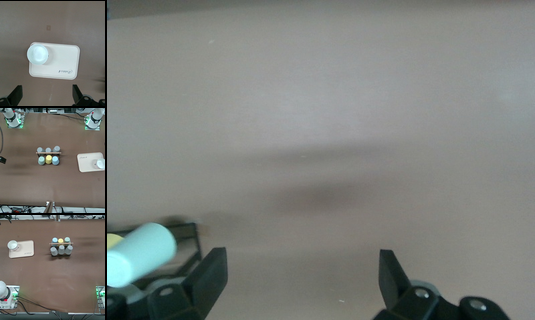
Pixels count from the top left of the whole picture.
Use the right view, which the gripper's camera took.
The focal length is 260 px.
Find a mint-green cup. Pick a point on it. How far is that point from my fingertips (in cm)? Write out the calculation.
Where the fingertips would meet: at (305, 255), depth ≈ 16.4 cm
Mint-green cup: at (140, 252), depth ≈ 38.7 cm
Ahead = object depth - fingertip depth = 38.7 - 16.4 = 22.3 cm
Right of the fingertips ≈ -26.4 cm
Down from the fingertips ≈ 8.0 cm
Straight-line distance = √(ahead² + right² + down²) = √(22.3² + (-26.4)² + 8.0²) = 35.5 cm
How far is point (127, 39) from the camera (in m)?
0.471
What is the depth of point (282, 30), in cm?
47.8
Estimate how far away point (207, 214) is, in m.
0.525
